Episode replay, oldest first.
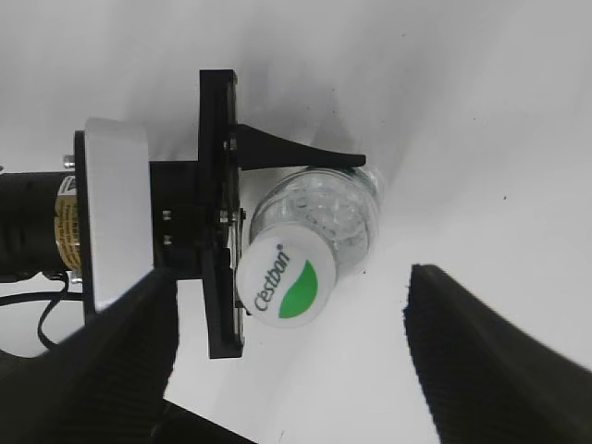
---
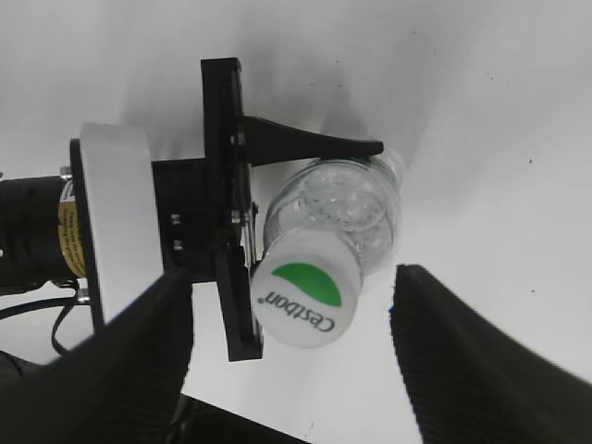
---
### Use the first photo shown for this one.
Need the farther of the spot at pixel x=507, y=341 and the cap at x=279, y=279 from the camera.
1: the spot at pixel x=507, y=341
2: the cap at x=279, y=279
2: the cap at x=279, y=279

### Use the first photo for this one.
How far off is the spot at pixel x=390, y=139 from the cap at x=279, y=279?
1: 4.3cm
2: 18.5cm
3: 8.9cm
2: 18.5cm

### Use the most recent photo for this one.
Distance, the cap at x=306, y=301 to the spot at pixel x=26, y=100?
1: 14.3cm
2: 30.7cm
2: 30.7cm

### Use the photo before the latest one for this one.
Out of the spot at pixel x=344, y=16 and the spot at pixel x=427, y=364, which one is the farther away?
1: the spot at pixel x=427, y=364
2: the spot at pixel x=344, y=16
2: the spot at pixel x=344, y=16

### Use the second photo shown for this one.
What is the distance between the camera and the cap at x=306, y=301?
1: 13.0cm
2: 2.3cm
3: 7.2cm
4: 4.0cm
1: 13.0cm

